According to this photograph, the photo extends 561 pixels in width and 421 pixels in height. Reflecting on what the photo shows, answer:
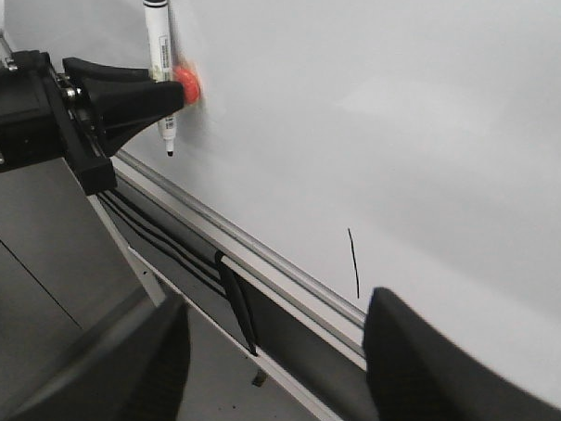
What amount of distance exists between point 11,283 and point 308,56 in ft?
3.304

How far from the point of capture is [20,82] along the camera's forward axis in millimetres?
279

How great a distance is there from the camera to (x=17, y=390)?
118.3cm

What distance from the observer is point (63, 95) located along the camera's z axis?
288mm

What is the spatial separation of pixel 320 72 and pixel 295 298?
0.906 feet

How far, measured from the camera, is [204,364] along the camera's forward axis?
1.290 metres

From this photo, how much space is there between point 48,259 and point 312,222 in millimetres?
896

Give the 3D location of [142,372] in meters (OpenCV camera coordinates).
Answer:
(-0.024, 0.028, 0.079)

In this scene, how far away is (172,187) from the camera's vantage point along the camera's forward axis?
20.92 inches

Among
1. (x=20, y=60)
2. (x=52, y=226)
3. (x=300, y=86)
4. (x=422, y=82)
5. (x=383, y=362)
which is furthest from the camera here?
(x=52, y=226)

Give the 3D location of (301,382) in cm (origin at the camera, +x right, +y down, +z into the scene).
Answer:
(3.4, 27.3, 73.1)

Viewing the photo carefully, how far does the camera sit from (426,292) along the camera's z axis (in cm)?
30.7

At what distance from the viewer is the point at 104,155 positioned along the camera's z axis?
0.912 feet

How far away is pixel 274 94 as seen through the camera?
285 mm

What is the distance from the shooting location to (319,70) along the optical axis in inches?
9.67

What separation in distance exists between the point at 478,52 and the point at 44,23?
1.576 feet

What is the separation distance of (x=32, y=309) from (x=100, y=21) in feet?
3.000

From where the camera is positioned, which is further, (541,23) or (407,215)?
(407,215)

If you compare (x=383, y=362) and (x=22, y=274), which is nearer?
(x=383, y=362)

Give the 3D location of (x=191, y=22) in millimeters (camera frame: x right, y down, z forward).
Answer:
(-59, -124, 299)

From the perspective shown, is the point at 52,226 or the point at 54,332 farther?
the point at 54,332

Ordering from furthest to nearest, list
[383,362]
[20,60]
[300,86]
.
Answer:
1. [20,60]
2. [300,86]
3. [383,362]

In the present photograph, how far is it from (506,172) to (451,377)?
158 mm
